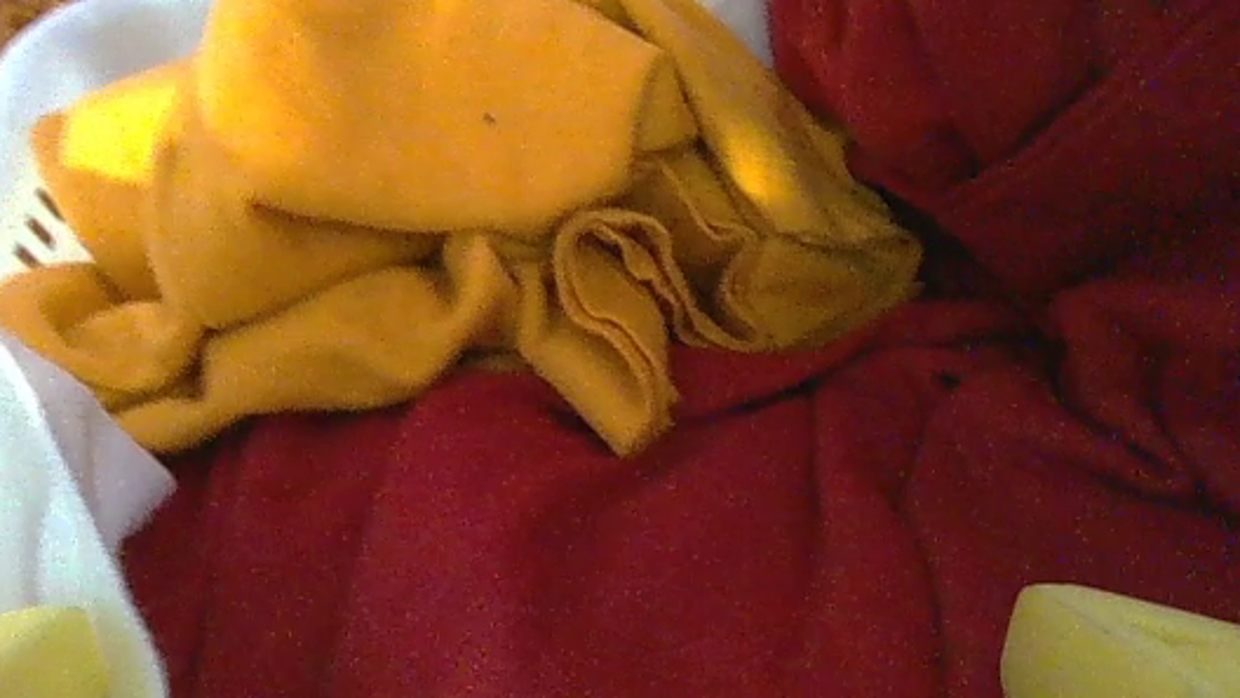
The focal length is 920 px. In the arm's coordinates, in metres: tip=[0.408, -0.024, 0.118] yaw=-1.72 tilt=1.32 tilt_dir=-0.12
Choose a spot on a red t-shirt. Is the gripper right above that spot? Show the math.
Red t-shirt: at (715, 586)
Spot straight below the gripper: (560, 675)
Offset right in the image ≈ 0.018 m
Offset up in the image ≈ 0.011 m
Image right, in the arm's axes = (cos(yaw), sin(yaw)) = (cos(-1.72), sin(-1.72)) = (-0.149, -0.989)
Image up, in the arm's axes = (-sin(yaw), cos(yaw)) = (0.989, -0.149)
Move = offset right * image right + offset up * image up = 0.018 * (-0.149, -0.989) + 0.011 * (0.989, -0.149) = (0.008, -0.019) m
New position = tip + move = (0.408, -0.024) + (0.008, -0.019) = (0.416, -0.043) m
Distance to move = sqrt(0.008^2 + (-0.019)^2) = 0.021 m
Lined up (within 0.02 m)? 0.021 >= 0.02, so no
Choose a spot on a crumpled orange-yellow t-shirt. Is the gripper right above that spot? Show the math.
Crumpled orange-yellow t-shirt: at (459, 144)
Spot straight below the gripper: (560, 675)
Offset right in the image ≈ -0.011 m
Offset up in the image ≈ 0.076 m
Image right, in the arm's axes = (cos(yaw), sin(yaw)) = (cos(-1.72), sin(-1.72)) = (-0.149, -0.989)
Image up, in the arm's axes = (-sin(yaw), cos(yaw)) = (0.989, -0.149)
Move = offset right * image right + offset up * image up = -0.011 * (-0.149, -0.989) + 0.076 * (0.989, -0.149) = (0.077, 0.000) m
New position = tip + move = (0.408, -0.024) + (0.077, 0.000) = (0.485, -0.024) m
Distance to move = sqrt(0.077^2 + 0.000^2) = 0.077 m
Lined up (within 0.02 m)? 0.077 >= 0.02, so no
